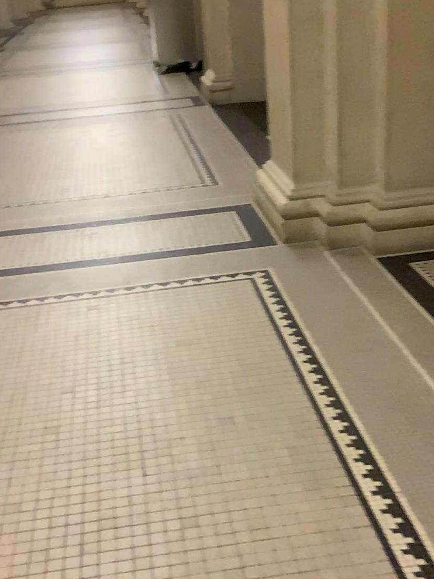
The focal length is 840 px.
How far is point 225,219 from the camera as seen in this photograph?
15.3 feet

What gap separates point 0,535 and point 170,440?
23.7 inches

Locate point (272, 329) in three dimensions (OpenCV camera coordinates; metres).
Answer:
(0.22, 0.16, 3.27)

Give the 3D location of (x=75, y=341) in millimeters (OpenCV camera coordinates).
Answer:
(-559, 206, 3309)

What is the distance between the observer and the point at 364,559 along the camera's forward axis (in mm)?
2004

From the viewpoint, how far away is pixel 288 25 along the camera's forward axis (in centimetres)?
421

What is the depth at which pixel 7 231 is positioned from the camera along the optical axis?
4.78m

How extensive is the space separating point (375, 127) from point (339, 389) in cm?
159

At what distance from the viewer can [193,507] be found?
2.25 meters

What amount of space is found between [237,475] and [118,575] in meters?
0.49

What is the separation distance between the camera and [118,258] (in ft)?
13.8

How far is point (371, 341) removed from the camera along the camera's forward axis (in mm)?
3104

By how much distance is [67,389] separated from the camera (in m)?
2.94

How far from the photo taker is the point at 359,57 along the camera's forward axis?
3.87 metres

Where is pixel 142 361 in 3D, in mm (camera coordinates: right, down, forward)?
(-275, 265, 3094)

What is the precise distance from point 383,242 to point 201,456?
6.13 ft
